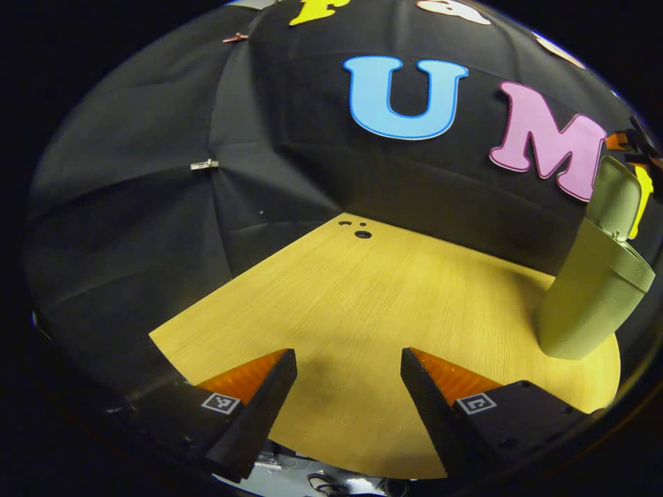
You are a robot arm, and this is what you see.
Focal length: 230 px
Please tell me the depth of the surface at (208, 283) as seen from the camera. Give it in cm.

~76.3 centimeters

The surface at (251, 316) is how far from the surface at (248, 268)? Give it in cm.

~53.8 centimeters

Please tell me the depth of the surface at (251, 316) as seen from the camera. Give it in cm.

~35.8 centimeters

Could you tell me how far apart the surface at (323, 237) and the surface at (208, 283) really are? Give it in cm.

~50.5 centimeters

is the surface at (416, 303) behind the surface at (323, 237) depth-wise
Write 1 for yes and 0 for no.

0

Looking at this photo, would you say the surface at (248, 268) is nearer to the camera than the surface at (439, 403)? Write 1 for yes and 0 for no.

0

What's the depth to the surface at (214, 286)? Give it in cm.

~78.6 centimeters

